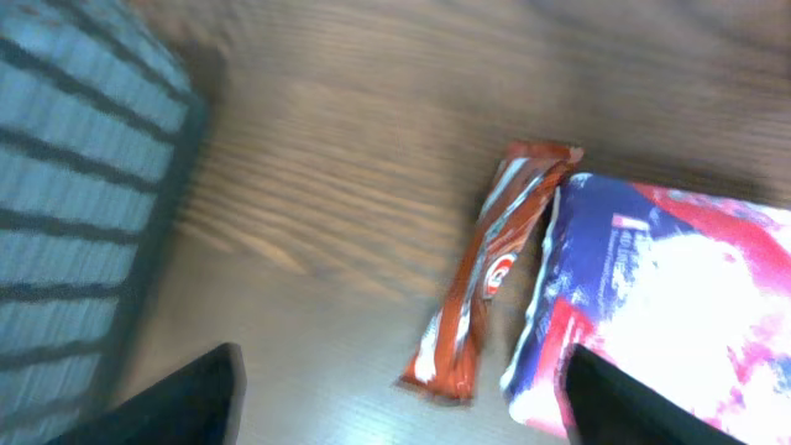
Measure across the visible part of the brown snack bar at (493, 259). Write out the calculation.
Physical size ≈ 17.0 cm
Endpoints: (433, 395), (547, 142)
Apparent size = √((547 - 433)² + (395 - 142)²) = 277 px
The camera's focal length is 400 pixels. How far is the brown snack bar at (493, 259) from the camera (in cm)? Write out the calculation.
Depth = focal length · physical size / apparent size = 400 · 17.0 / 277 = 24.5 cm
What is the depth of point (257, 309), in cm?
29.3
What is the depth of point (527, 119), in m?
0.28
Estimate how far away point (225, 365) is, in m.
0.09
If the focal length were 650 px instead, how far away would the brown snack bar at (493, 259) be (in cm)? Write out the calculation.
Depth = focal length · physical size / apparent size = 650 · 17.0 / 277 = 39.9 cm
